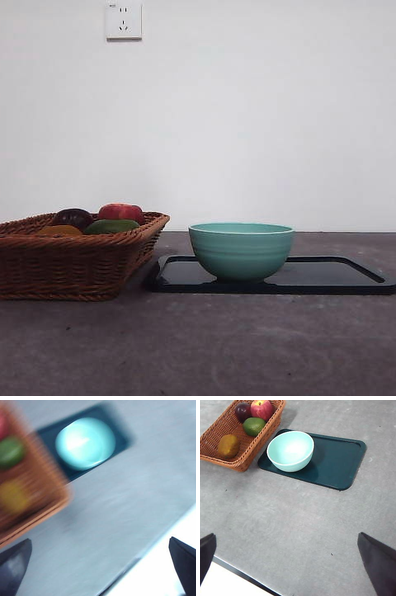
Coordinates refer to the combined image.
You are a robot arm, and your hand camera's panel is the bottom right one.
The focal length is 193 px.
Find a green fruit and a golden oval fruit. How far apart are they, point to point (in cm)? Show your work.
Green fruit: at (254, 426), depth ≈ 56.9 cm
Golden oval fruit: at (228, 445), depth ≈ 54.2 cm
Offset in the image plane ≈ 9.1 cm
Depth offset = 56.9 − 54.2 = 2.7 cm
Total distance = √(offset in the image plane² + depth offset²) = √(9.1² + 2.7²) = 9.5 cm
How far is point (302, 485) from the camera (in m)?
0.486
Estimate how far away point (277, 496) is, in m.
0.484
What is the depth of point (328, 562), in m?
0.374
